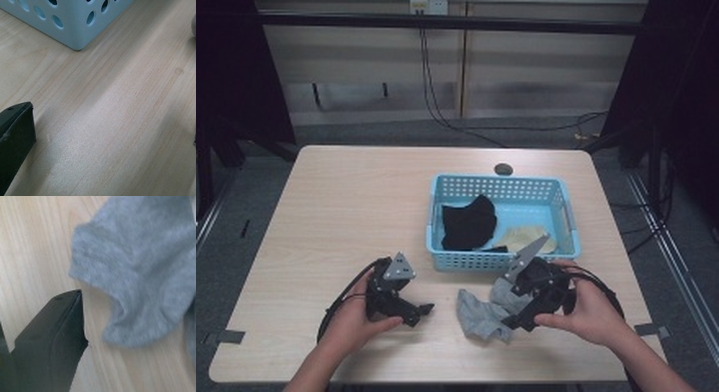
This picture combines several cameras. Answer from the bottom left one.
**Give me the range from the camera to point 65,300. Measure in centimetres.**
It's 9.6 cm away.

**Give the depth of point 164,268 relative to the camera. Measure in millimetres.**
Estimated at 151 mm.

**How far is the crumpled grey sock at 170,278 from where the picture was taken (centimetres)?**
About 14.9 cm.

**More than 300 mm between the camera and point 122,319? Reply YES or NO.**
NO

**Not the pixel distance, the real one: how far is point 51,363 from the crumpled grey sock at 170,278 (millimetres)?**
Looks like 96 mm.

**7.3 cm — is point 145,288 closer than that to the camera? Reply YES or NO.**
NO

